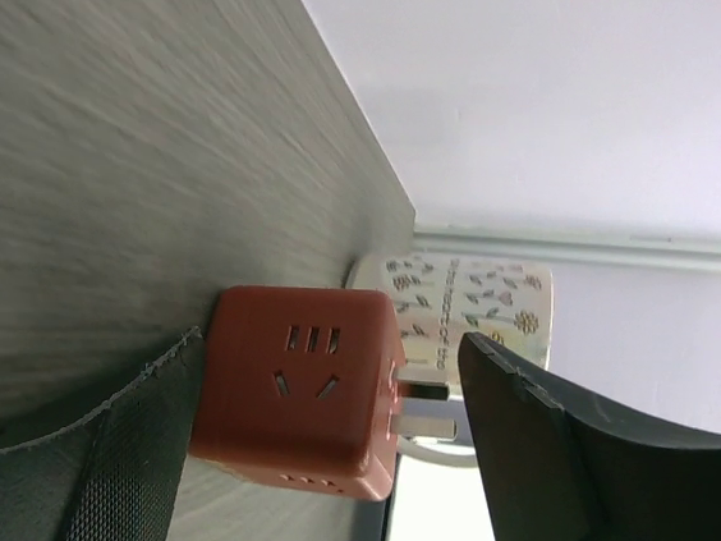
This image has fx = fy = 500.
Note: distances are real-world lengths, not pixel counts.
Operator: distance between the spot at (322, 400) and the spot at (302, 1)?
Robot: 16.5 cm
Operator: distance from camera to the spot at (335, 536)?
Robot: 32.2 cm
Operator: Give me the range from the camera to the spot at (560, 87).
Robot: 26.4 cm
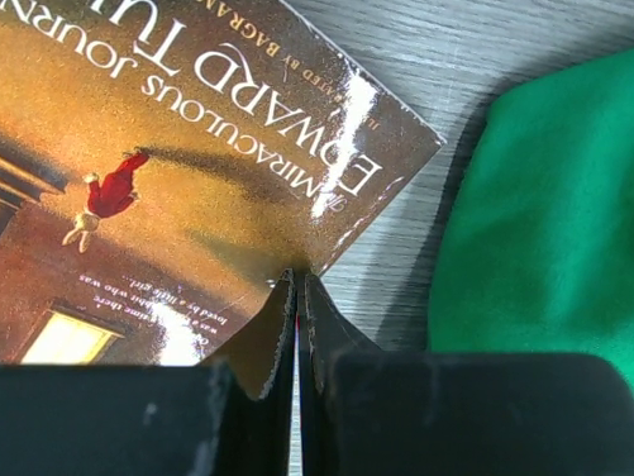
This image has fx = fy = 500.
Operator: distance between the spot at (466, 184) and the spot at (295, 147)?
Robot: 5.5 cm
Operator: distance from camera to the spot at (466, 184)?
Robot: 15.0 cm
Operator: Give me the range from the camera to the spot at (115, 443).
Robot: 3.1 cm
